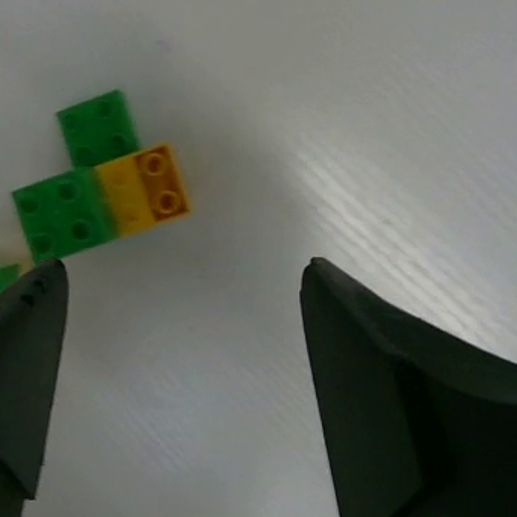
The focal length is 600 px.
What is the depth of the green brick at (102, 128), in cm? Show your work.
Actual size ≈ 3.0 cm
Edges: (66, 140), (131, 119)
Apparent size = sqrt((131 - 66)^2 + (140 - 119)^2) = 68 px
Depth = focal length * actual size / apparent size = 600 * 3.0 / 68 = 26.5 cm
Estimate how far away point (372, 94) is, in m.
0.259
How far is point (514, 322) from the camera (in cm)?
25.2
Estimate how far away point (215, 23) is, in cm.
26.7
